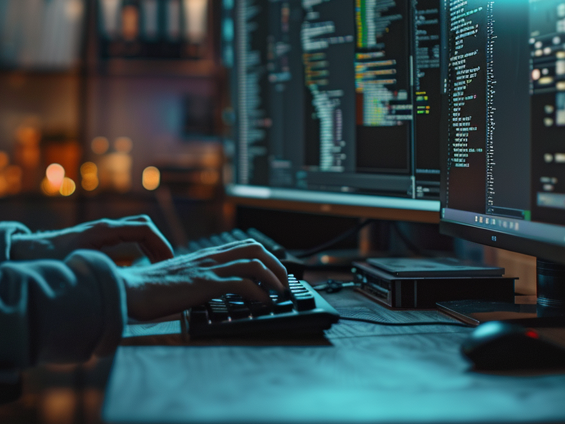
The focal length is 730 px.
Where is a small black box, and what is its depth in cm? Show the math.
Position in the image: (429, 288)
Edge pixels: (357, 284), (515, 290)
Apparent size = √((515 − 357)² + (290 − 284)²) = 158 px
Physical size ≈ 19.4 cm
Distance = focal length × physical size / apparent size = 730 × 19.4 / 158 = 89.6 cm
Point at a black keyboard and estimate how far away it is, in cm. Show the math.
Position in the image: (263, 315)
Edge pixels: (185, 319), (334, 309)
Apparent size = √((334 − 185)² + (319 − 309)²) = 149 px
Physical size ≈ 15.3 cm
Distance = focal length × physical size / apparent size = 730 × 15.3 / 149 = 75.0 cm
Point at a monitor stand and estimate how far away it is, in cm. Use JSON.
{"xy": [540, 308], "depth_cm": 84.1}
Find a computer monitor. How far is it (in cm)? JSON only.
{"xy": [337, 85], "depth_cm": 116.3}
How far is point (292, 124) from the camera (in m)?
1.252
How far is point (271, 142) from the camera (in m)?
1.303
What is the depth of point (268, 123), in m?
1.312
